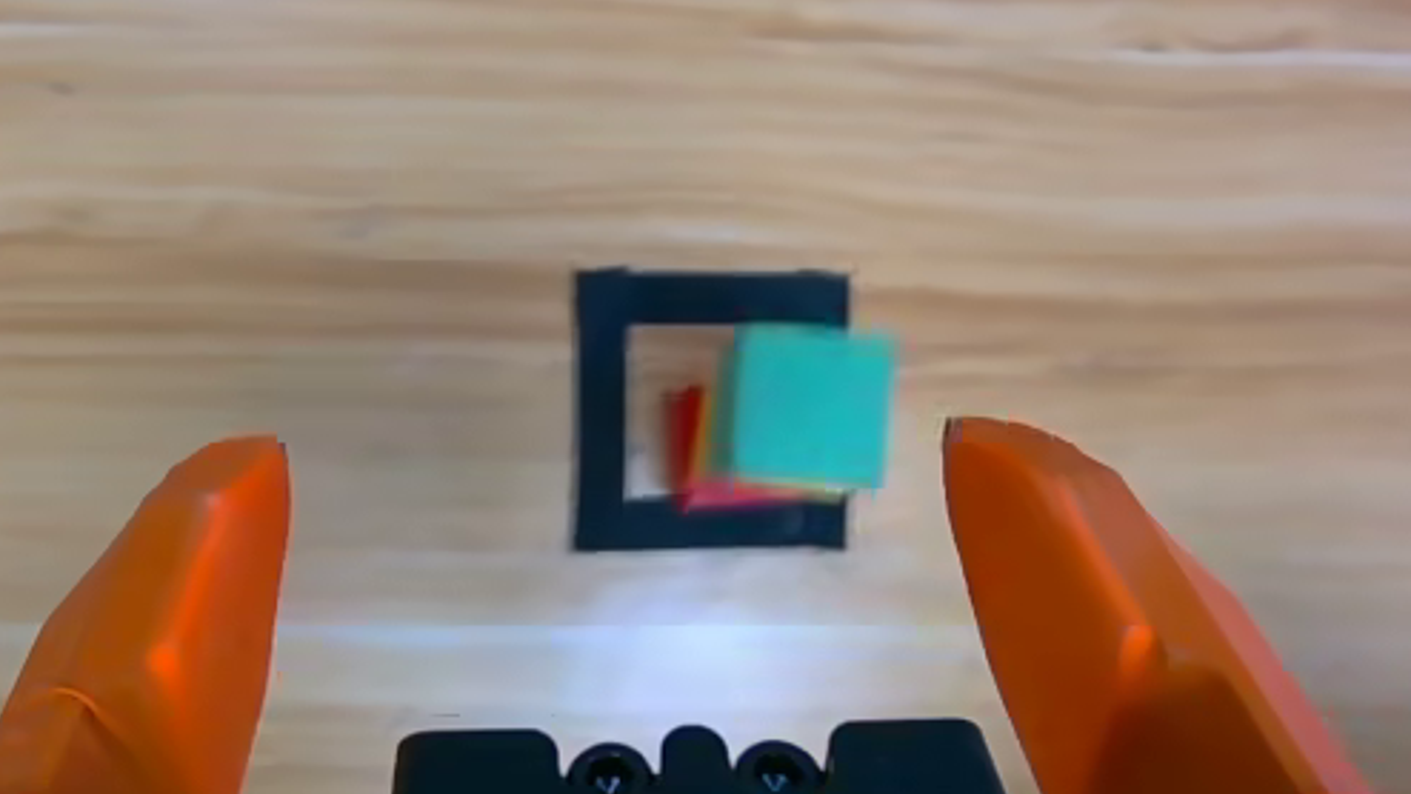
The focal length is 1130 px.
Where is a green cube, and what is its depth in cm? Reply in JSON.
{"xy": [801, 404], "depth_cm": 32.5}
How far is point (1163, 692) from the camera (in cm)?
9.6
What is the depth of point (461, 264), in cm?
40.9
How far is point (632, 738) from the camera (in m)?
0.404
